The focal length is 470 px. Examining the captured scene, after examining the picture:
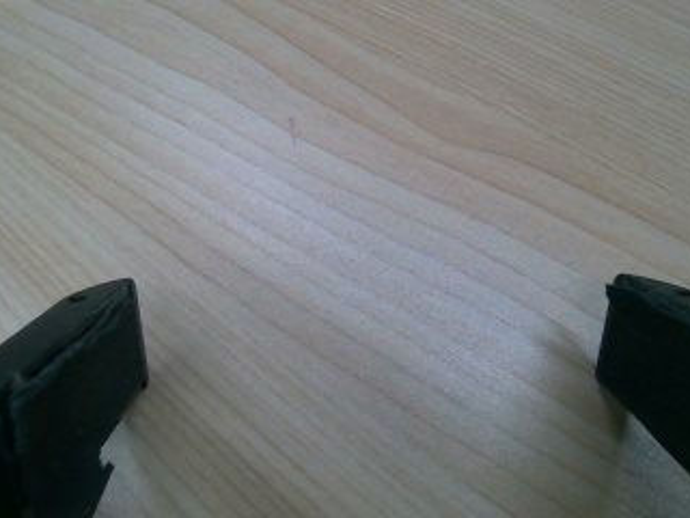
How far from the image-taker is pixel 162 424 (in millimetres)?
95

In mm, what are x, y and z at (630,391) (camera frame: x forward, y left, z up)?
(81, -48, -23)

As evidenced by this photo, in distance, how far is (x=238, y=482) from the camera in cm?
9.2

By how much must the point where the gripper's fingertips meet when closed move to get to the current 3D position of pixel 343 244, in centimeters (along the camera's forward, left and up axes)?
(0.1, 0.6, 1.0)

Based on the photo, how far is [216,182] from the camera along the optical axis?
0.395 ft

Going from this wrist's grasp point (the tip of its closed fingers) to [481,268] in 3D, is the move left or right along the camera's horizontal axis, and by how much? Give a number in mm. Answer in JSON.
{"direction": "right", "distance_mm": 27}

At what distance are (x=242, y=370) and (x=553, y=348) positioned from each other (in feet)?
0.225

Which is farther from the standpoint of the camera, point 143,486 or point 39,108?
point 39,108

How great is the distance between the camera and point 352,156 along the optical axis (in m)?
0.125

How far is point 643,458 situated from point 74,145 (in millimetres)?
154

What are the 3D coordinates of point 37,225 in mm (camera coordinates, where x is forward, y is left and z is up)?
(113, 76, 8)

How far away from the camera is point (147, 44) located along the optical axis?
141 millimetres

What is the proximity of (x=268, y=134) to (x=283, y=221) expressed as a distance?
0.090 ft

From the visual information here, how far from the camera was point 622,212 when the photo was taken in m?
0.121

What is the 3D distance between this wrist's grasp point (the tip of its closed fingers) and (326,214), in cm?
2.1

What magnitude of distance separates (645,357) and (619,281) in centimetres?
1.3

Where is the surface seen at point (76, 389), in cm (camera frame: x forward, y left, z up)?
(6.1, 3.6, -1.7)

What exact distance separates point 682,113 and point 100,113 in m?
0.164

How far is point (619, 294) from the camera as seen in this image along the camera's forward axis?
0.081 metres

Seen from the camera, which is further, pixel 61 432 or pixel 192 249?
pixel 192 249

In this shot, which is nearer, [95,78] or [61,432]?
[61,432]

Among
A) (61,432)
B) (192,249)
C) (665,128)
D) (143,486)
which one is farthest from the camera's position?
(665,128)

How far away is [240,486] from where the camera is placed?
91 millimetres

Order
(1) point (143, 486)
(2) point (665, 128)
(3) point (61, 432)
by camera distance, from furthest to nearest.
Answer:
(2) point (665, 128) > (1) point (143, 486) > (3) point (61, 432)

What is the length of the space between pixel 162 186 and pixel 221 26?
0.200ft

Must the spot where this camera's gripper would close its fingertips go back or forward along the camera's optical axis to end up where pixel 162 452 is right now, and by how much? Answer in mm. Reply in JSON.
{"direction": "back", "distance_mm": 19}

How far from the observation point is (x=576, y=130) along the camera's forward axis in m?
0.131
